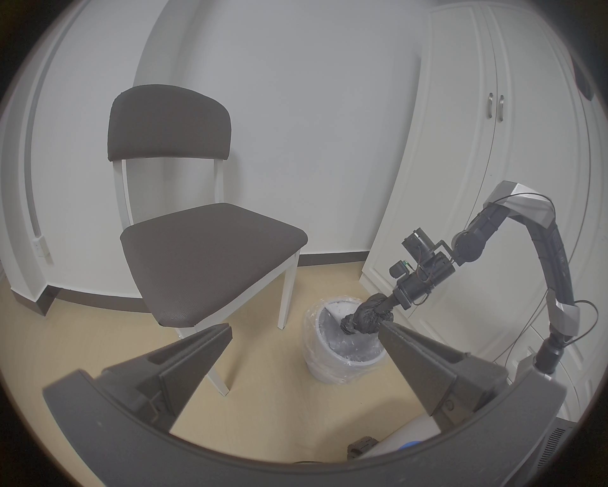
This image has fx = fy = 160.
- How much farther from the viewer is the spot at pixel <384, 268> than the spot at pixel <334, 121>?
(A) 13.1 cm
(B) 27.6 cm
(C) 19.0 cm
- (A)
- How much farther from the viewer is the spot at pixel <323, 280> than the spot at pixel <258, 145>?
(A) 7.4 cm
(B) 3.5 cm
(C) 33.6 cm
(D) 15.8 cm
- (C)
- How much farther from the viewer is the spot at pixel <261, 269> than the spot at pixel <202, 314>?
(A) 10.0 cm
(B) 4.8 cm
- (A)
